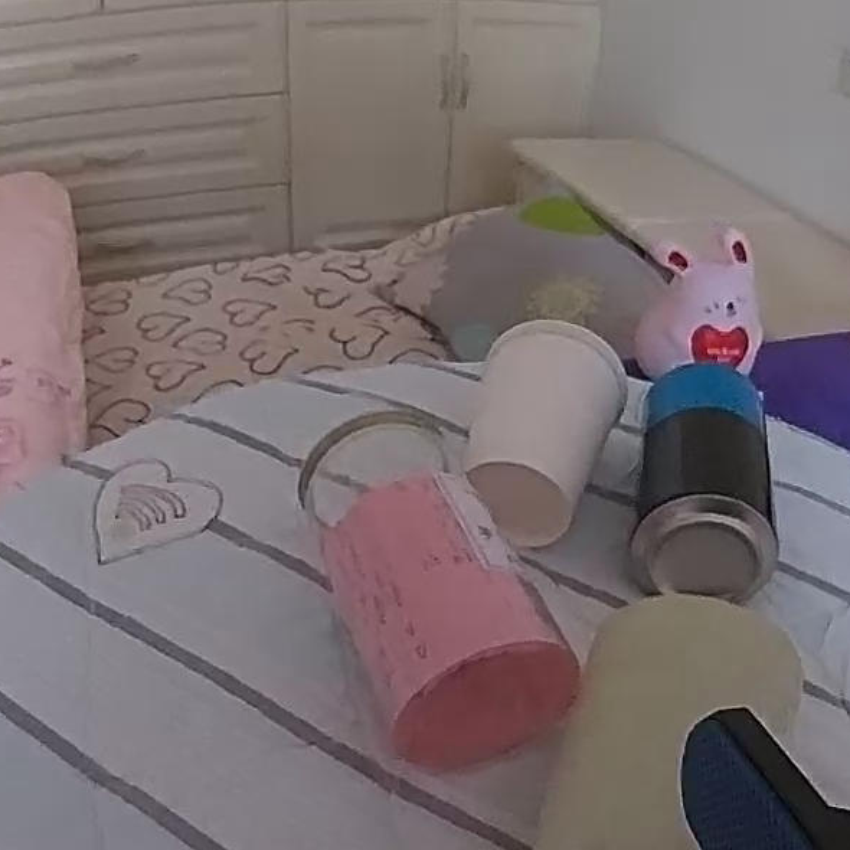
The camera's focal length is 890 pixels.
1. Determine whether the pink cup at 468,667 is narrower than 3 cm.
No.
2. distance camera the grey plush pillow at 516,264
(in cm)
127.1 cm.
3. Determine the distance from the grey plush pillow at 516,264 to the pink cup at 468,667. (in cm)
110.4 cm.
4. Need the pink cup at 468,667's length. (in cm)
10.3 cm.
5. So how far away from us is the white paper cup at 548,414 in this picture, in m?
0.370 m.
